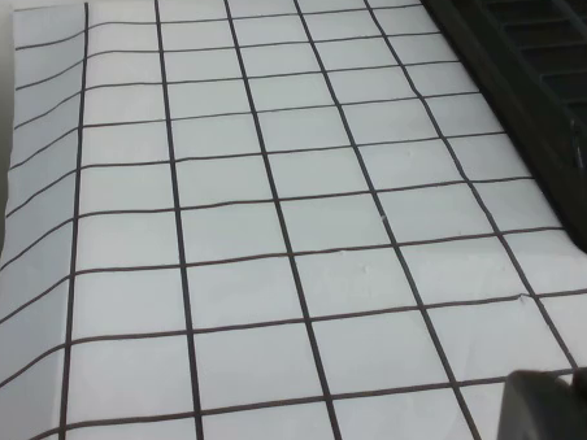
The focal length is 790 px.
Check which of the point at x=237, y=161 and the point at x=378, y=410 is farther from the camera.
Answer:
The point at x=237, y=161
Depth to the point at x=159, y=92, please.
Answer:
0.443 m
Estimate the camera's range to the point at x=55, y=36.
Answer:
0.494 m
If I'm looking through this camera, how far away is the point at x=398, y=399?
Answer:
0.287 m
